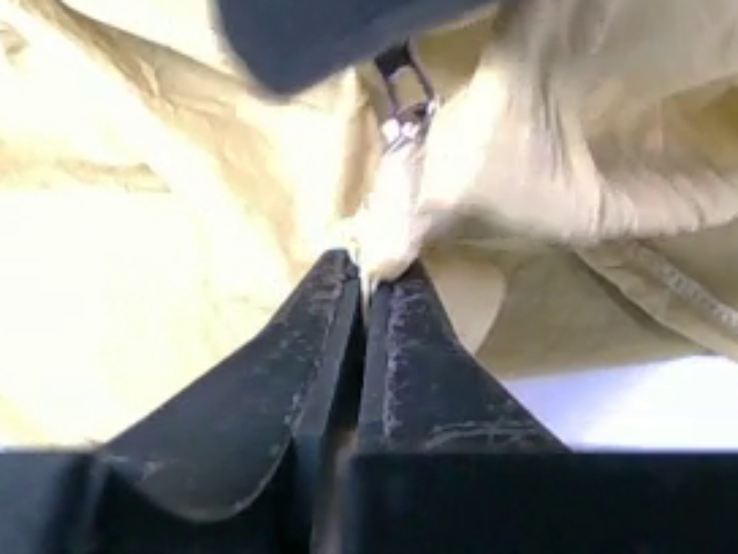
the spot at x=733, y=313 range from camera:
298 mm
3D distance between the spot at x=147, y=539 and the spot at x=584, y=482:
20 mm
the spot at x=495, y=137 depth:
156 mm
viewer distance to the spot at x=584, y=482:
35 mm
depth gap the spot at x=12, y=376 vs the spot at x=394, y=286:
174 mm
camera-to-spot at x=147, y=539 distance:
45 mm
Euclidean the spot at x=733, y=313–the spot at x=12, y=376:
202 mm
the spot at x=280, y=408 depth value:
93 mm
